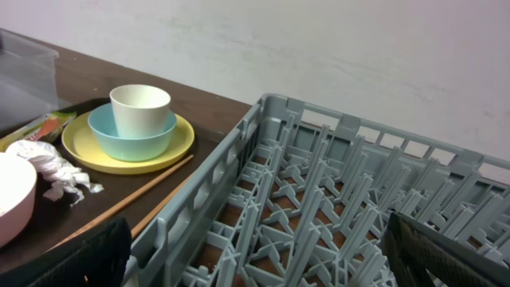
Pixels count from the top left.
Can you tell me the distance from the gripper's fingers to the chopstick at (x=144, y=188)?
Approximately 267 mm.
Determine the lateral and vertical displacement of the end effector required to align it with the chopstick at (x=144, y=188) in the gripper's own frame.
Move the gripper 137 mm left and 116 mm down.
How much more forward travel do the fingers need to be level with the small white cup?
287 mm ahead.
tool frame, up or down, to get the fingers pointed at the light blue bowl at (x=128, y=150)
Shift down.
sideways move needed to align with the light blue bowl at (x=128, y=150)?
Approximately 167 mm left.
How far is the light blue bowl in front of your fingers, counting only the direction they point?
Roughly 236 mm.
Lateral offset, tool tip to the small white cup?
Something like 162 mm left.
